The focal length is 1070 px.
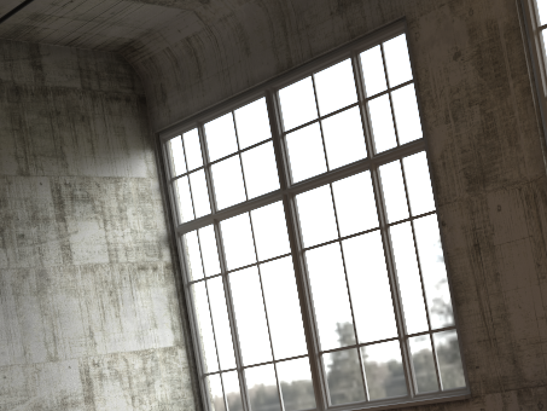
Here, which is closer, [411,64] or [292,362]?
[411,64]

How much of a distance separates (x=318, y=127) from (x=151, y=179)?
2.52m

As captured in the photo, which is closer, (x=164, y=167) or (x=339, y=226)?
(x=339, y=226)

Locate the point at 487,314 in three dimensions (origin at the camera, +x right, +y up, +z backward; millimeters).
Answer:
(1810, -919, -8936)

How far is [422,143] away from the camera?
952 cm

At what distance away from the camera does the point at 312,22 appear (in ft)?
34.4

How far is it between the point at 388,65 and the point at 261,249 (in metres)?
2.45

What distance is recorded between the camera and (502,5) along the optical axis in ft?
29.0

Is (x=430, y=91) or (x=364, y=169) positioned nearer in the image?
(x=430, y=91)

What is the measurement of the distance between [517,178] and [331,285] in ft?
7.97

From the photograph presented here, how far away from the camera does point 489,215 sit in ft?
29.3

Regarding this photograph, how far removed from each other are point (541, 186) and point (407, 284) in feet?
5.61

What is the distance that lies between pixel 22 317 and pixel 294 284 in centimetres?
271

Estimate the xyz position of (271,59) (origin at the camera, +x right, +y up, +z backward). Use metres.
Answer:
(-0.01, 1.44, -10.91)

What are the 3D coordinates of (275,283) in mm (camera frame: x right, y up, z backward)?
(26, -799, -10994)

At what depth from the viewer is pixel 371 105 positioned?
1001 centimetres

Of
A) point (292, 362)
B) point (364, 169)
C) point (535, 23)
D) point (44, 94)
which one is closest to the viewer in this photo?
point (535, 23)

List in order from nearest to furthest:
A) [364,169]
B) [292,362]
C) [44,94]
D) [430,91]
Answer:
[430,91], [364,169], [292,362], [44,94]

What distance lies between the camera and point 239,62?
11.3 meters

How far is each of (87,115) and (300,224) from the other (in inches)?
109

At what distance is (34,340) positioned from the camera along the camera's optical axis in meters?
10.8

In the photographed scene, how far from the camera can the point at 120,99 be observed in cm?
1221

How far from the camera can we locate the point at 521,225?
28.5 feet
